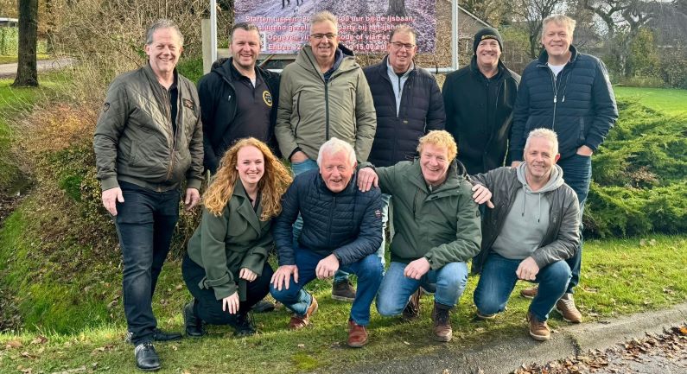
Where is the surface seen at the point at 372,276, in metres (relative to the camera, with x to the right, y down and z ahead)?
(0.21, 0.66, 4.32)

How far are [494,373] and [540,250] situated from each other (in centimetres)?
94

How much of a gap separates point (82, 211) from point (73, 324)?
1.89 metres

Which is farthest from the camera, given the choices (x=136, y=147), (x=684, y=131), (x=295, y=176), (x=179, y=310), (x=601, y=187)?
(x=684, y=131)

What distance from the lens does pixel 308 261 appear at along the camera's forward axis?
4.48 metres

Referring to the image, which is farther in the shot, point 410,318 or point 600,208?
point 600,208

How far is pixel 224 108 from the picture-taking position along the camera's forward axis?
15.8 ft

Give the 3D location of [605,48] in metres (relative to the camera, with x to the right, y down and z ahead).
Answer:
(14.85, -7.84, 33.50)

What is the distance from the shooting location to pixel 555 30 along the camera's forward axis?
4910 mm

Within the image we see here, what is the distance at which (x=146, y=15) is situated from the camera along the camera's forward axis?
11.2 meters

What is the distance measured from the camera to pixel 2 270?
10.1 metres

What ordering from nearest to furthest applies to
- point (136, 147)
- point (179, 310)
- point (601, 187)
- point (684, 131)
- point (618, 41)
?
point (136, 147) → point (179, 310) → point (601, 187) → point (684, 131) → point (618, 41)

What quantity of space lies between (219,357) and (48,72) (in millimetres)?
16204

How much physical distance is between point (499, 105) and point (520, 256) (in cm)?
155

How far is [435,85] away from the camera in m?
5.25

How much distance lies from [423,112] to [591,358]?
2.40 meters

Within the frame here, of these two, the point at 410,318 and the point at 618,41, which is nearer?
the point at 410,318

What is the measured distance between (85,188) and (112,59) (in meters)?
3.37

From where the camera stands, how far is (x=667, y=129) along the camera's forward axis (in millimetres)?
9875

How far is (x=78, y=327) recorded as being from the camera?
7.70m

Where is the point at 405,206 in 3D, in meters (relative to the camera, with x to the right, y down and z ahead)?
(0.47, 0.15, 4.48)

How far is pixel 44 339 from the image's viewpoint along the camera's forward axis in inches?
198

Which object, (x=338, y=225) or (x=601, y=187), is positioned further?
(x=601, y=187)
